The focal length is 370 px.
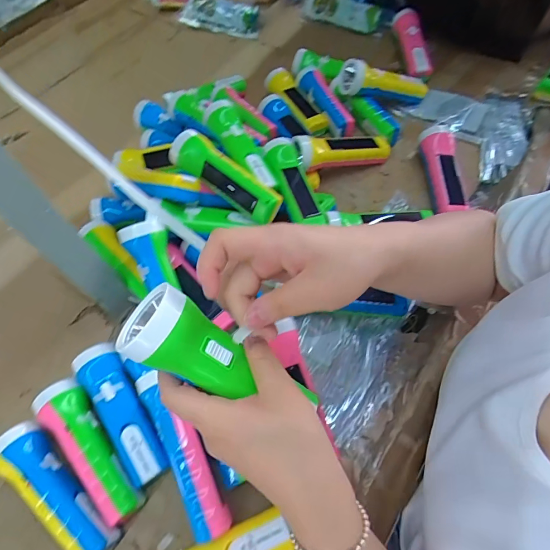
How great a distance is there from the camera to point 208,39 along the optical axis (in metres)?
0.849

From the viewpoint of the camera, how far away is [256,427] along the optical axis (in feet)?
0.777

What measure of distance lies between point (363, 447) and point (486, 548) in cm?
18.3

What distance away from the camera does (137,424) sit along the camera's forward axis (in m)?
0.401

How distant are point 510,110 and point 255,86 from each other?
1.715 feet

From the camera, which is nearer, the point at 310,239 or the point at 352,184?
the point at 310,239

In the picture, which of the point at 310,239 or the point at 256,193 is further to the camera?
the point at 256,193

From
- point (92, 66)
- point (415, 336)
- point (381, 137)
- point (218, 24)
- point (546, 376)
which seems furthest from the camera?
point (92, 66)

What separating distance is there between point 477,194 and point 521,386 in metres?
0.397

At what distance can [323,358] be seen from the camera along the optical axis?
0.445 meters

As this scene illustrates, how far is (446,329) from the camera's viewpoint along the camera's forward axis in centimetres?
44.7

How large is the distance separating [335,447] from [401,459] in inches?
2.73

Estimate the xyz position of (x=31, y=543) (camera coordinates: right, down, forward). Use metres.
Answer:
(-0.259, 0.285, 0.391)

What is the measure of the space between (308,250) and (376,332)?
0.883ft

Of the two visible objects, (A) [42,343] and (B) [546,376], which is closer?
(B) [546,376]

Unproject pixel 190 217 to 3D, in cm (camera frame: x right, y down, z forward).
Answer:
(-10.9, -7.4, 47.5)

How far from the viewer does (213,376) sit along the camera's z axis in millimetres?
254

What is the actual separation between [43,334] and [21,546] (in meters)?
0.240

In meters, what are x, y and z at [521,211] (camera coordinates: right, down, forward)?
(0.221, -0.057, 0.329)

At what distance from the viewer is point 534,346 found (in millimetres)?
256

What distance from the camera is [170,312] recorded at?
235 millimetres

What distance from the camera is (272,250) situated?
0.234m

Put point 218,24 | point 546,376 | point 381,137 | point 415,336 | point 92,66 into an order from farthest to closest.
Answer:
1. point 92,66
2. point 218,24
3. point 381,137
4. point 415,336
5. point 546,376
